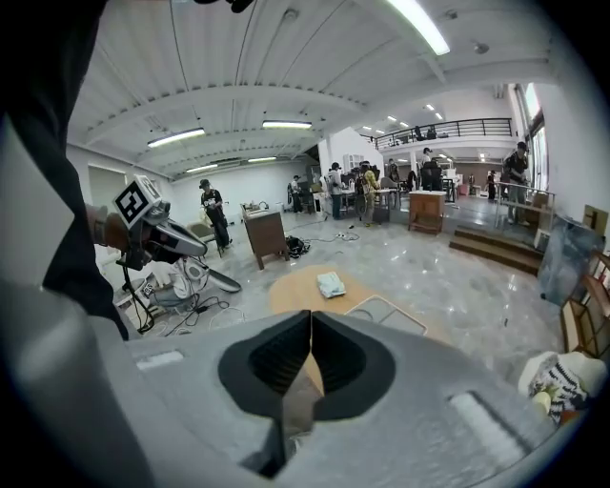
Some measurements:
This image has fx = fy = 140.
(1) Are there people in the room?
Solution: Yes, several people are standing around the room.
(2) Is the separation between the table at (295, 290) and the camera under 40 centimetres?
Solution: no
(3) Judging from the image, how far is the table at (295, 290) from point (427, 228) in centimetres? Round it. Don't use digits.
Solution: two hundred eighty-seven centimetres
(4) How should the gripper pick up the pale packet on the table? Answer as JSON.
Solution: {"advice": "Close the jaws gently around its sides and lift slowly, since it looks soft."}
(5) I need to know which of point (427, 228) and point (321, 111) is farther from the camera.
Solution: point (321, 111)
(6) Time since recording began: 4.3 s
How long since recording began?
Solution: It has been 4.3 s since recording began.
(7) Length of the straight line joining point (205, 133) and point (177, 293) in centimetres? Round it. Don't use digits.
Solution: three hundred sixty-nine centimetres
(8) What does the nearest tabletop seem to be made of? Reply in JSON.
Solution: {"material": "wood"}
